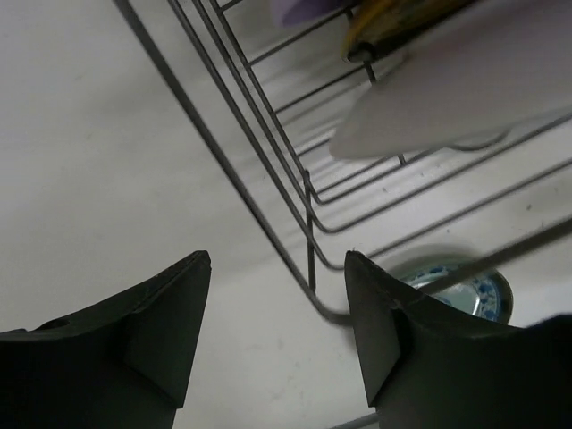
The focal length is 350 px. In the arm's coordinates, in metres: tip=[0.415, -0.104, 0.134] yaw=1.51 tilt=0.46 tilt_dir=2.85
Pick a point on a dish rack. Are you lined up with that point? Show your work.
Dish rack: at (298, 189)
Where the gripper would land: (262, 175)
Error right in the picture ≈ 0.023 m
Error up in the picture ≈ -0.007 m
Picture right, in the arm's axes = (cos(yaw), sin(yaw)) = (cos(1.51), sin(1.51)) = (0.061, 0.998)
Picture up, in the arm's axes = (-sin(yaw), cos(yaw)) = (-0.998, 0.061)
Move = error right × picture right + error up × picture up = 0.023 × (0.061, 0.998) + (-0.007) × (-0.998, 0.061) = (0.008, 0.023) m
Target = tip + move = (0.415, -0.104) + (0.008, 0.023) = (0.423, -0.081) m
Distance to move = √(0.008² + 0.023²) = 0.024 m
Lined up (within 0.02 m)? 0.024 ≥ 0.02, so no
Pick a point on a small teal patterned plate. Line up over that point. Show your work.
Small teal patterned plate: at (483, 297)
Where the gripper would land: (262, 175)
Error right in the picture ≈ 0.204 m
Error up in the picture ≈ -0.131 m
Picture right, in the arm's axes = (cos(yaw), sin(yaw)) = (cos(1.51), sin(1.51)) = (0.061, 0.998)
Picture up, in the arm's axes = (-sin(yaw), cos(yaw)) = (-0.998, 0.061)
Move = error right × picture right + error up × picture up = 0.204 × (0.061, 0.998) + (-0.131) × (-0.998, 0.061) = (0.143, 0.196) m
Target = tip + move = (0.415, -0.104) + (0.143, 0.196) = (0.558, 0.092) m
Distance to move = √(0.143² + 0.196²) = 0.243 m
Lined up to begin with (within 0.02 m)? 0.243 ≥ 0.02, so no
